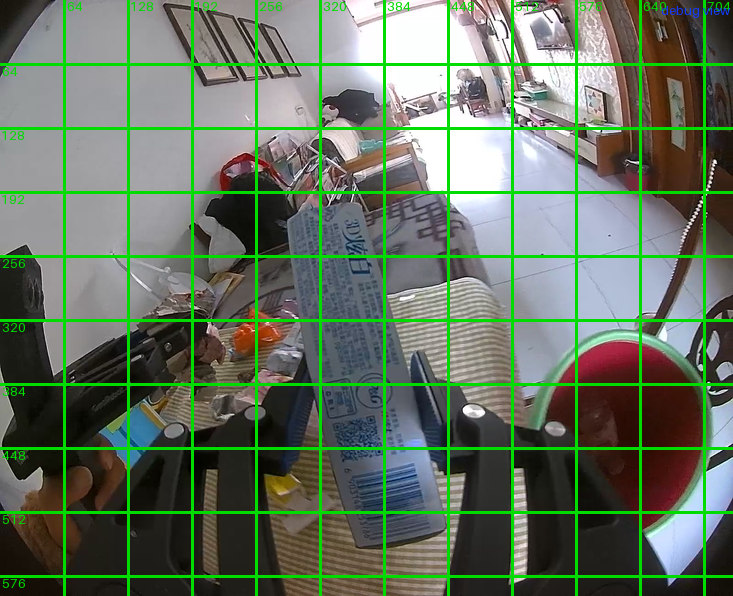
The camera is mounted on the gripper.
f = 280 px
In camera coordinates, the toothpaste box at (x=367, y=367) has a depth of 0.10 m.
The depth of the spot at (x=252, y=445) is 0.06 m.
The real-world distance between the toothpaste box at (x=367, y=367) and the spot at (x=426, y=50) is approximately 5.42 m.
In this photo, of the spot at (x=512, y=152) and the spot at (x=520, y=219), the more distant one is the spot at (x=512, y=152).
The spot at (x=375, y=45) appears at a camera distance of 3.14 m.
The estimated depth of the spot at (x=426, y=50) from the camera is 3.49 m.
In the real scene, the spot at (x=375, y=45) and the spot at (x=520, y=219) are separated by 3.69 m, point to point.
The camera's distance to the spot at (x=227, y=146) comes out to 1.24 m.
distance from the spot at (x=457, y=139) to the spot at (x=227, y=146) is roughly 3.10 m
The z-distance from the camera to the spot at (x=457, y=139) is 3.28 m.
